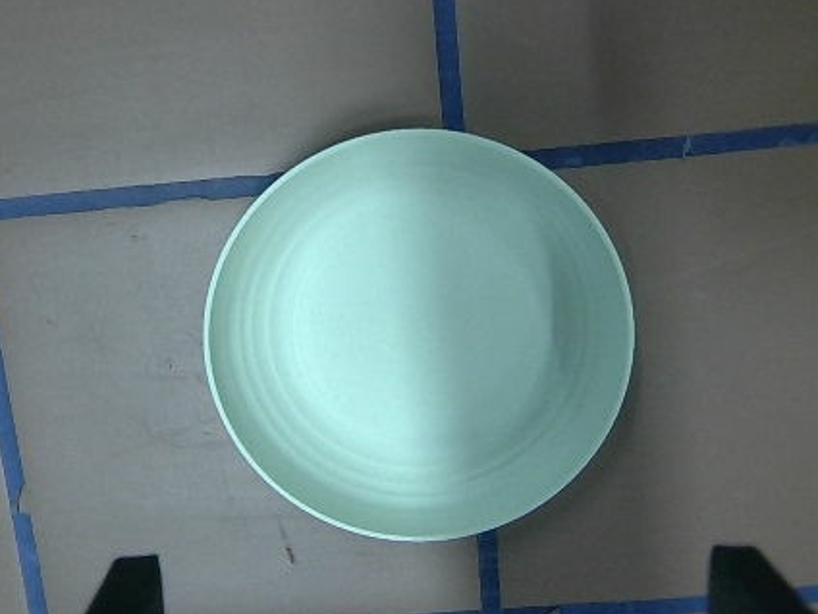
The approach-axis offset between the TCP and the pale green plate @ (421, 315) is 28 centimetres.
